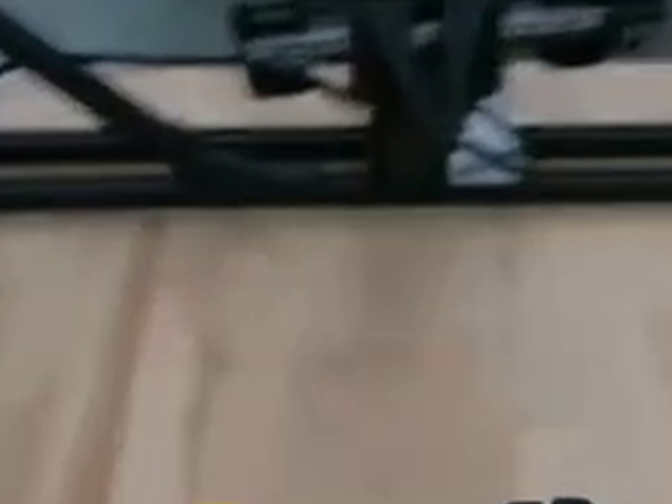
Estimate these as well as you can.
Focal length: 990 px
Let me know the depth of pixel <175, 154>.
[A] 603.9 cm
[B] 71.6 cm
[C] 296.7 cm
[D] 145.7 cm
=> B
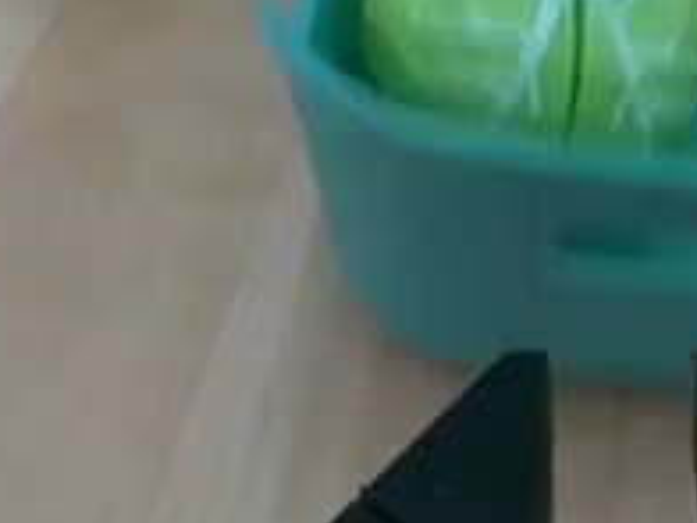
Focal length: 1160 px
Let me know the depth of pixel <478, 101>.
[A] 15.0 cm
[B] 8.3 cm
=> A
